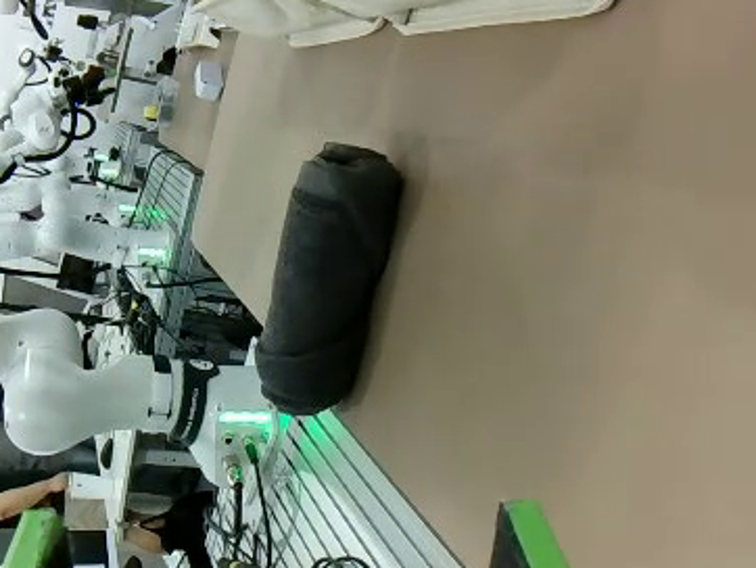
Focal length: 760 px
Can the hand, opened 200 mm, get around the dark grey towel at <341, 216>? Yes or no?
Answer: Yes
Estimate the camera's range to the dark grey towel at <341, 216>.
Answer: The dark grey towel at <341, 216> sits about 53.7 cm away.
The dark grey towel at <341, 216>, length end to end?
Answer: 20.7 cm end to end.
